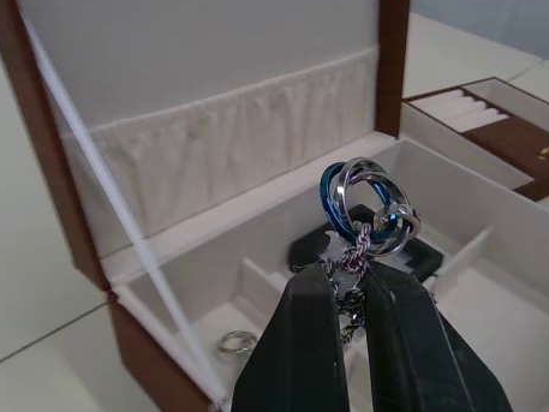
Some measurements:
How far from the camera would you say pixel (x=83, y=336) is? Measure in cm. About 25 centimeters.
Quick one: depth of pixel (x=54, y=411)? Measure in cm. Pixel (x=54, y=411) sits about 21 centimeters away.
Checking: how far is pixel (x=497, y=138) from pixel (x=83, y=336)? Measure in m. I'd say 0.36 meters.
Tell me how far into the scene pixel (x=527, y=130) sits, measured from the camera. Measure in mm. 422 millimeters.
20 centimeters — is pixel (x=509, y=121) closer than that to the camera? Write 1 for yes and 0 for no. 0
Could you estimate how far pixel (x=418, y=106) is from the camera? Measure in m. Somewhere near 0.45 meters.
